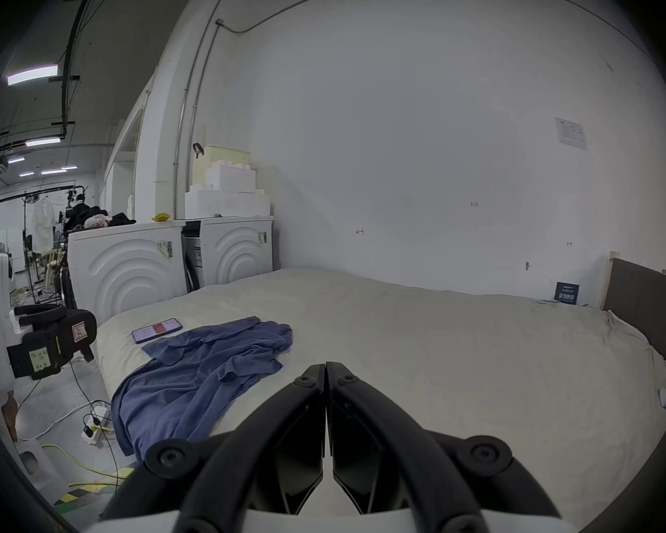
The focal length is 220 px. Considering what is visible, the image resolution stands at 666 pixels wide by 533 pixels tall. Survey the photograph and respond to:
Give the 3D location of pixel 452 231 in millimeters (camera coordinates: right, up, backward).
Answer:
(630, 188, -1053)

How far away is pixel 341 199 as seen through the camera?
132.4cm

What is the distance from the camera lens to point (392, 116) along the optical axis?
1070 millimetres

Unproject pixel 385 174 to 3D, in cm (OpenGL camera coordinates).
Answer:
(29.7, 52.5, -117.0)

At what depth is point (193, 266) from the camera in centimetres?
103.5

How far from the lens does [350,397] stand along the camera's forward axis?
0.074m

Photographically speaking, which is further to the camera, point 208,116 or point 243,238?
point 208,116

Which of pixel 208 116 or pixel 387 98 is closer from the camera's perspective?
pixel 387 98

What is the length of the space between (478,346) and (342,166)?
1.191 metres

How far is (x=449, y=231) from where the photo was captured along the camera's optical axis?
106.2cm

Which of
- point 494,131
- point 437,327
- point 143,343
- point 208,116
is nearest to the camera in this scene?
point 143,343

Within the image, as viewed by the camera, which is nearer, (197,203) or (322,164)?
(197,203)

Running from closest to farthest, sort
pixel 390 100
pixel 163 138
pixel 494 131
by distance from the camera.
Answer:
pixel 494 131 → pixel 390 100 → pixel 163 138

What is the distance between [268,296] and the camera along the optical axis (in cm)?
86.7

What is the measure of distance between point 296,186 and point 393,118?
778 millimetres

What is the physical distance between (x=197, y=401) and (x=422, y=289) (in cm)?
105.8

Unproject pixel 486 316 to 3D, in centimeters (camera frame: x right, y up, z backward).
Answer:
(58.9, -18.9, -70.1)

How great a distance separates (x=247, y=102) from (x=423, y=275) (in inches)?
79.98

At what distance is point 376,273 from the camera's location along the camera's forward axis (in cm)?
129.5

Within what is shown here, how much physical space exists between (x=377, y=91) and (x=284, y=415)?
1542 mm

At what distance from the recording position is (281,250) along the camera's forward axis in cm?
161.8

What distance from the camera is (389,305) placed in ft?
2.734

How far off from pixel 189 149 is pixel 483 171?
7.279ft
